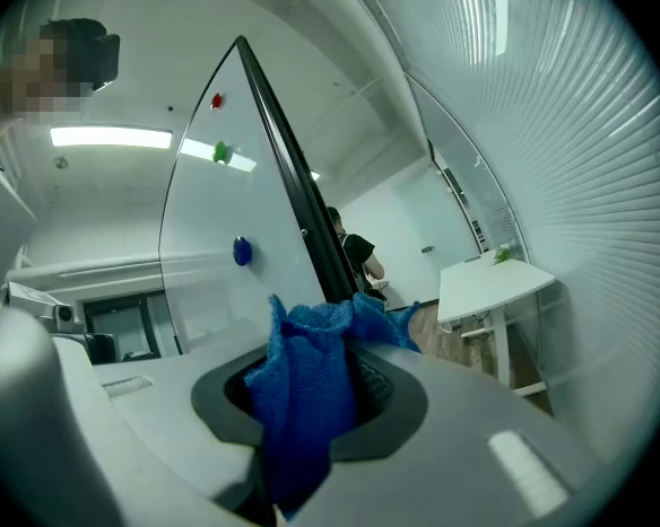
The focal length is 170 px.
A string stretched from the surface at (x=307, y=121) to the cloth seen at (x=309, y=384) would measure 110 in.
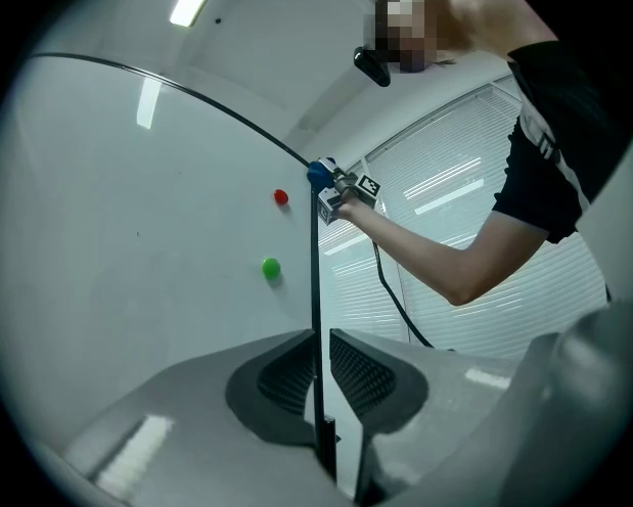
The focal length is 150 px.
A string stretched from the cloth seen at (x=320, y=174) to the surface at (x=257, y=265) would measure 11 in.
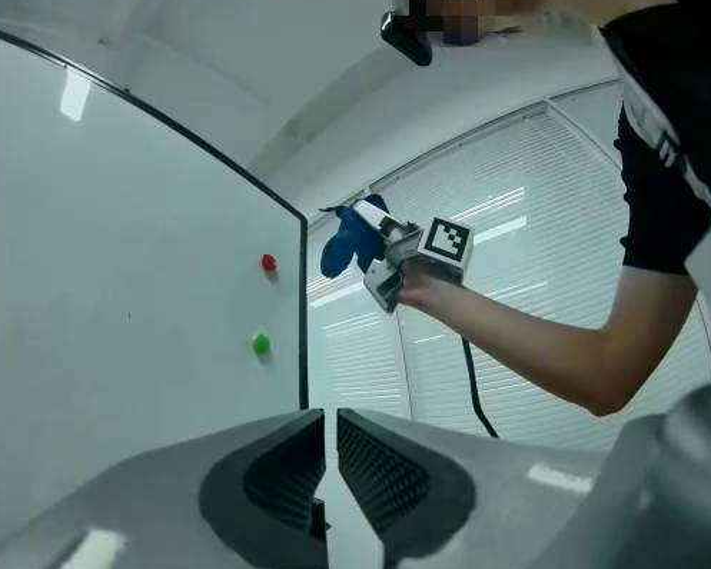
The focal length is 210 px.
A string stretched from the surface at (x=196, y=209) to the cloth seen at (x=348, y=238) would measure 9 in.
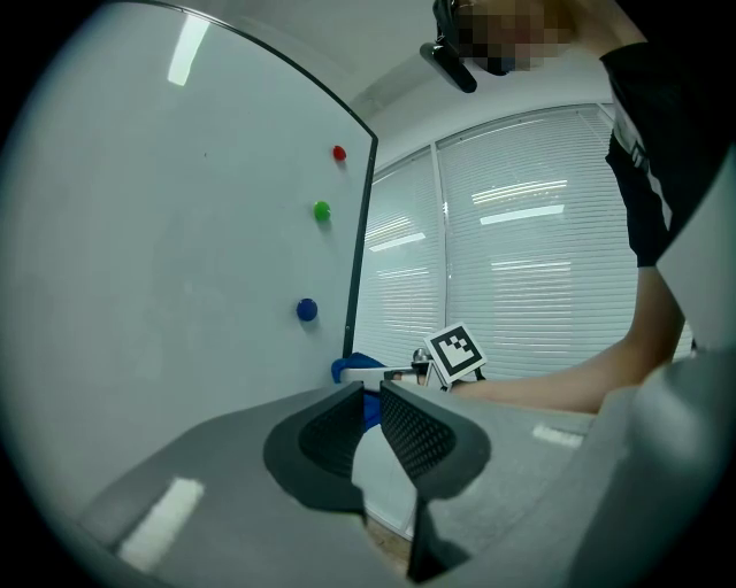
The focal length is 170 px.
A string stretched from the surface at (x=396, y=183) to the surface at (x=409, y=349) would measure 41 in.
